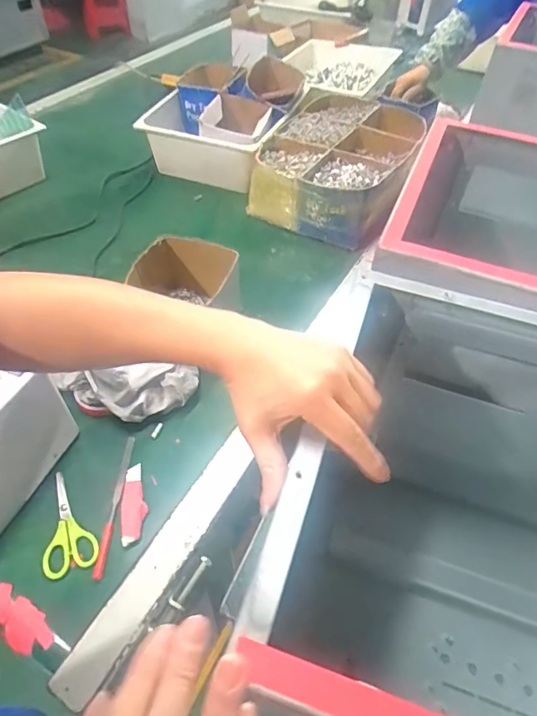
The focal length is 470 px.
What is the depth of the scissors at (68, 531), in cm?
55.0
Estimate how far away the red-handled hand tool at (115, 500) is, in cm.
57.0
